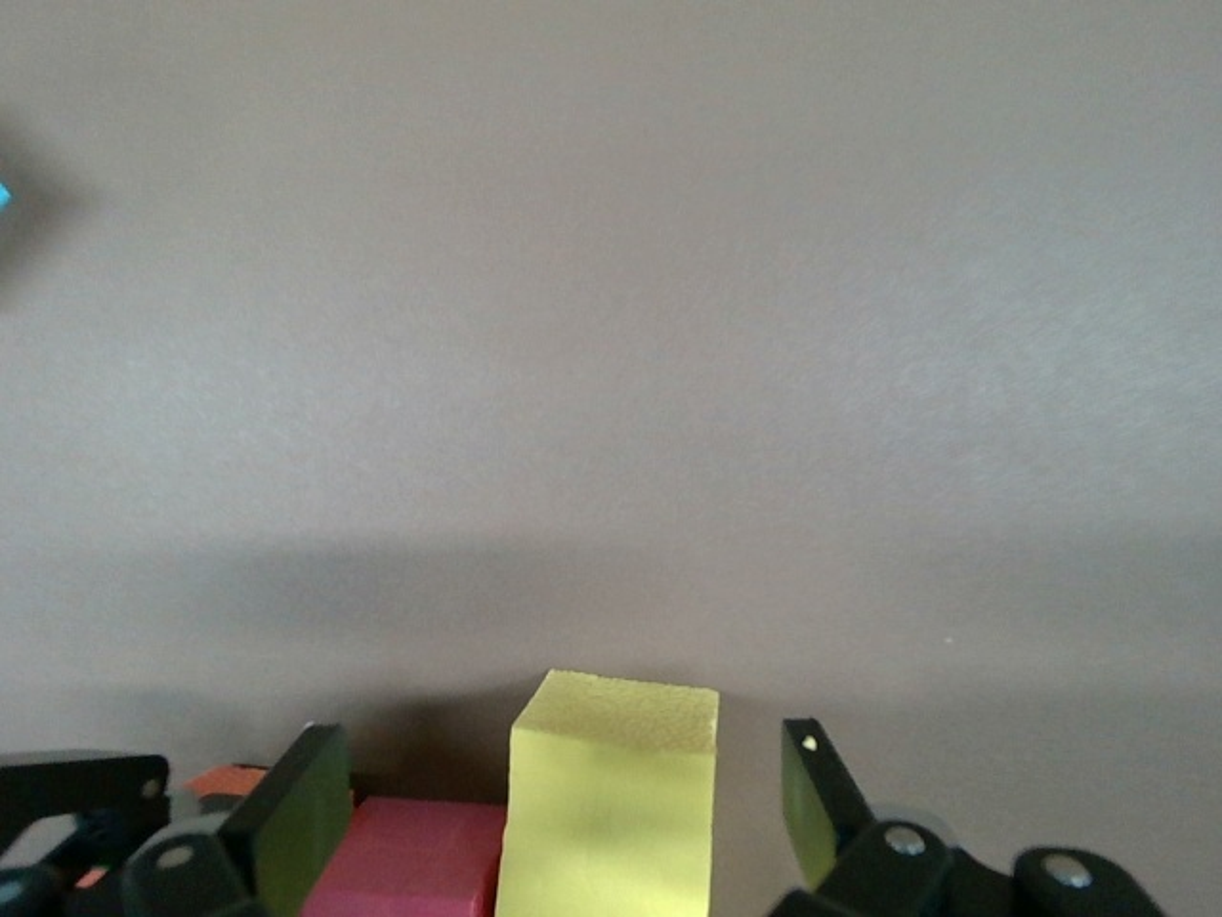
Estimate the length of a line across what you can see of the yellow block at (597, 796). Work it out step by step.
Physical span ≈ 5.5 cm
Opposite edges: (508, 792), (712, 802)
Apparent span = √((712 - 508)² + (802 - 792)²) = 204 px
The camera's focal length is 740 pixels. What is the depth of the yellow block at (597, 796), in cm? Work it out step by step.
Distance from the camera = focal length × physical span / apparent span = 740 × 5.5 / 204 = 20.0 cm
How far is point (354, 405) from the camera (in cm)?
27.3
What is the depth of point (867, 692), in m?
0.249
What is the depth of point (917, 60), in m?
0.250
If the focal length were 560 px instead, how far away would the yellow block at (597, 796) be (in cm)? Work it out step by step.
Distance from the camera = focal length × physical span / apparent span = 560 × 5.5 / 204 = 15.1 cm
